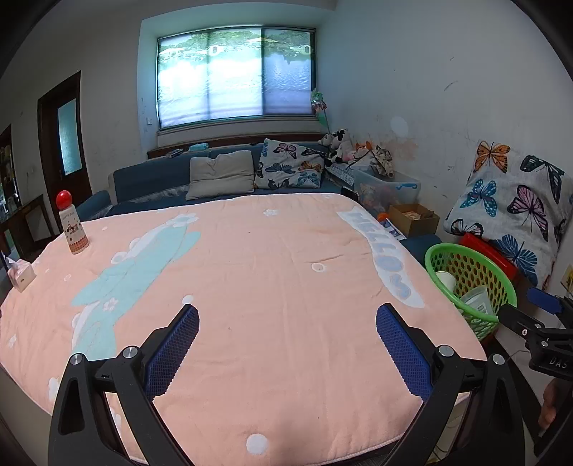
Q1. Any idea how far the surface at <222, 224> is from the pink blanket at <251, 269>? Report lengths in mm.
A1. 210 mm

Q2. Which is farther out, the surface at <123, 329> or the pink blanket at <251, 269>?
A2. the pink blanket at <251, 269>

Q3. Estimate depth: the surface at <255, 213>. Report lengths in mm.
A3. 615 mm

Q4. How far is the surface at <185, 376> away from the surface at <327, 197>? Report lengths in mm.
A4. 652 mm

Q5. From the camera, how far is the surface at <171, 144>? Report lengths in mm.
A5. 2258 mm

Q6. Give an estimate of the distance between the surface at <231, 309> and the surface at <123, 329>. Report lengths in mm.
A6. 189 mm

